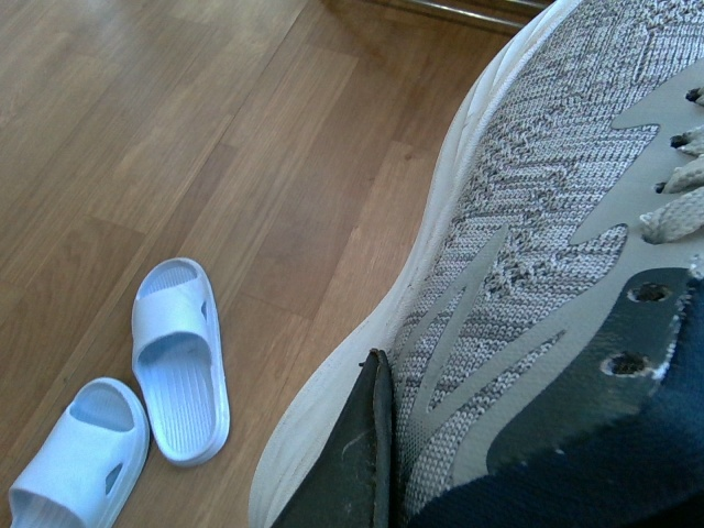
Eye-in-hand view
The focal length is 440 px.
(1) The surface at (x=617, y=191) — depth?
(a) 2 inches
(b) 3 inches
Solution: (b)
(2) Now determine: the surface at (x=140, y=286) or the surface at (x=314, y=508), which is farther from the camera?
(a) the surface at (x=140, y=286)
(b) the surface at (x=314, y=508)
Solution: (a)
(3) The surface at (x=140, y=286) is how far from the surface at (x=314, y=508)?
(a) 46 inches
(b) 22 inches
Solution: (b)
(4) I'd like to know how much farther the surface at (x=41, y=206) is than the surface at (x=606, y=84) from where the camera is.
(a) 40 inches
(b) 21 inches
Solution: (b)
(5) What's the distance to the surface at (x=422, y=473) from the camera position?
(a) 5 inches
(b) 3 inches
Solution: (b)
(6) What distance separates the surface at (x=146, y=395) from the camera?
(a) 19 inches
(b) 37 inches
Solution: (a)
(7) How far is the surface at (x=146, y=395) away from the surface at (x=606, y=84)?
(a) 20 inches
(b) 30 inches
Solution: (a)
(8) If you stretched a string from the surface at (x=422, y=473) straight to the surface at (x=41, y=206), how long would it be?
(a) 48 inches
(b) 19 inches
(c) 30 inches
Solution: (c)
